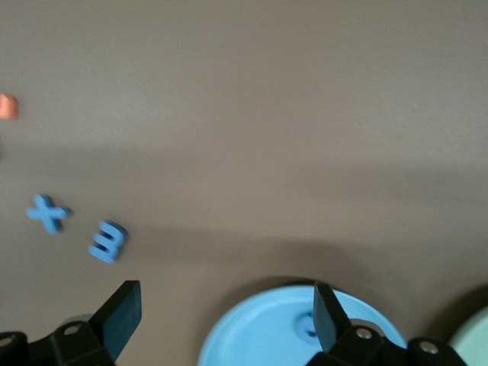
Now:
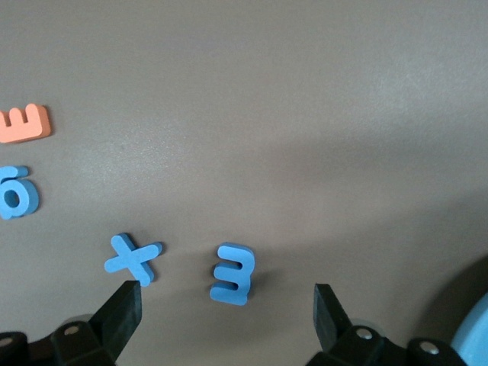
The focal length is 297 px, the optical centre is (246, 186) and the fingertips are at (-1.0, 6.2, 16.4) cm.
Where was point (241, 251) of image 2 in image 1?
[114, 229]
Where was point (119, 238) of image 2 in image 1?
[40, 197]
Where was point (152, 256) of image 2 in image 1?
[60, 216]
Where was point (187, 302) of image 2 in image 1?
[73, 251]
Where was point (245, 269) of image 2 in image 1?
[115, 241]
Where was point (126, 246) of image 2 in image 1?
[43, 204]
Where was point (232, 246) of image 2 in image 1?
[110, 224]
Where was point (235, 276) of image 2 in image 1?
[107, 244]
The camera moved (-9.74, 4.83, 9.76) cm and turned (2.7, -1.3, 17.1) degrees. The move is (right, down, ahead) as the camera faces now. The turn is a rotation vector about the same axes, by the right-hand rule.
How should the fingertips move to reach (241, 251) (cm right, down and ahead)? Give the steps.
In image 1: (114, 229)
Lens distortion: small
Without the rotation = (114, 229) rotated by (-2.7, 1.3, -17.1) degrees = (141, 279)
Shift in x = 141 - 241 = -100 px
Pixels from centre = 141 - 246 = -105 px
Depth = (focal length * move right - pixels from centre * move ahead) / shift = (297 * (-9.74) - (-105) * 9.76) / (-100) = (-2892.78 - (-1024.8)) / (-100) = -1867.98 / (-100) = 18.7 cm
Right of the camera = (x - centre x) * depth / focal length = (241 - 246) * 18.7 / 297 = -0.3 cm
Down from the camera = (y - centre y) * depth / focal length = (251 - 186) * 18.7 / 297 = 4.1 cm
Offset = (right, down, depth) - fingertips = (-0.3, 4.1, 18.7) - (-1.0, 6.2, 16.4) = (0.7, -2.1, 2.3) cm
Would closing now pinch that exact spot? no
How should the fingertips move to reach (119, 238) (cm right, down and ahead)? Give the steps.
In image 1: (40, 197)
Lens distortion: small
Without the rotation = (40, 197) rotated by (-2.7, 1.3, -17.1) degrees = (62, 269)
Shift in x = 62 - 119 = -57 px
Pixels from centre = 62 - 246 = -184 px
Depth = (focal length * move right - pixels from centre * move ahead) / shift = (297 * (-9.74) - (-184) * 9.76) / (-57) = (-2892.78 - (-1795.84)) / (-57) = -1096.94 / (-57) = 19.2 cm
Right of the camera = (x - centre x) * depth / focal length = (119 - 246) * 19.2 / 297 = -8.2 cm
Down from the camera = (y - centre y) * depth / focal length = (238 - 186) * 19.2 / 297 = 3.4 cm
Offset = (right, down, depth) - fingertips = (-8.2, 3.4, 19.2) - (-1.0, 6.2, 16.4) = (-7.2, -2.8, 2.8) cm
Would closing now pinch that exact spot? no
